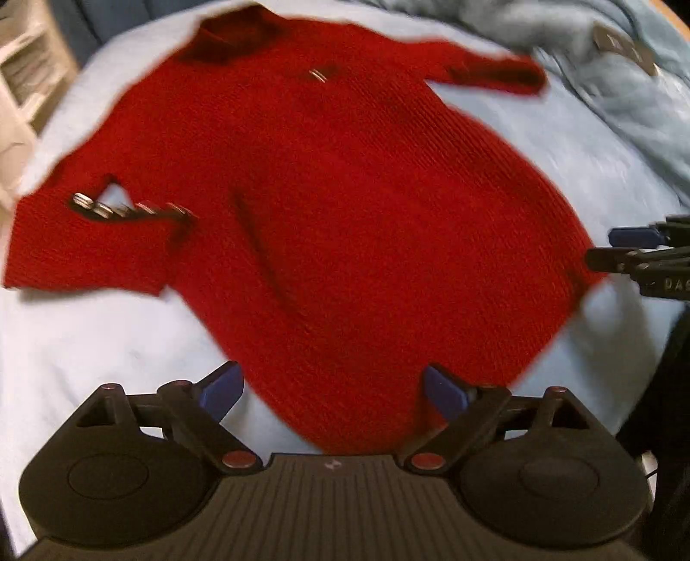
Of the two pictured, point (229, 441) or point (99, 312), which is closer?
point (229, 441)

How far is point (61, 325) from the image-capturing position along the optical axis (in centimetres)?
25.3

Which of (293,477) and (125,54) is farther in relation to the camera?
(125,54)

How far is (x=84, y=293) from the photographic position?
0.880ft

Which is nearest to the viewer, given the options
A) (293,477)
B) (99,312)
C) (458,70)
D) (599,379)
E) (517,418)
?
(293,477)

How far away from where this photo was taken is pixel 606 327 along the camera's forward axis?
230mm

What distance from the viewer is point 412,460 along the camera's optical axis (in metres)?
0.062

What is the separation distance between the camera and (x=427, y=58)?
0.399 m

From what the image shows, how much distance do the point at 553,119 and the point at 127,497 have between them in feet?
2.228

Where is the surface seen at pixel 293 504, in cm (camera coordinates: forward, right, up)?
(4.9, -0.7, -3.9)

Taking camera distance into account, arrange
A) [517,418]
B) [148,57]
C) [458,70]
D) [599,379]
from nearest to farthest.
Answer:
[517,418]
[599,379]
[458,70]
[148,57]

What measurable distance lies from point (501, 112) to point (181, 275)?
515 millimetres

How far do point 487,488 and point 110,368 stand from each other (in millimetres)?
297

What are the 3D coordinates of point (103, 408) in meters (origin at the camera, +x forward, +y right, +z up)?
(0.076, -0.071, -0.037)

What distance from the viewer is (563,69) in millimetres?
406

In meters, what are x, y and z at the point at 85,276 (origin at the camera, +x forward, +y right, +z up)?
(0.266, -0.262, 0.012)

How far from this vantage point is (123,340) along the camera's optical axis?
0.246 m

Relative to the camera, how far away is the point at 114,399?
7.7cm

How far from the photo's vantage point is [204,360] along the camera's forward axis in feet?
0.777

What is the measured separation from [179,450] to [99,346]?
0.856 feet

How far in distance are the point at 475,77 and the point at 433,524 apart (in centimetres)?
56.1

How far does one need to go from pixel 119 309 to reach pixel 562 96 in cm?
81.6

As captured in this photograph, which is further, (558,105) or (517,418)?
(558,105)
